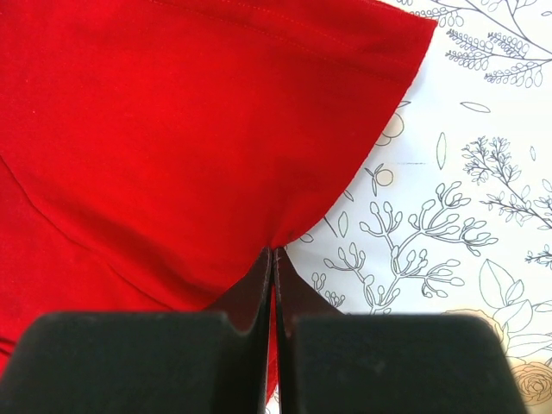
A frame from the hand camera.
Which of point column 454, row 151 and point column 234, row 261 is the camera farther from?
point column 234, row 261
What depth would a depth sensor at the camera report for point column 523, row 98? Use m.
0.119 meters
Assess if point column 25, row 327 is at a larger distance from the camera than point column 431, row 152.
yes
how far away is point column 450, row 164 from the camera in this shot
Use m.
0.130 meters
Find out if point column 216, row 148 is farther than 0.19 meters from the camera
no
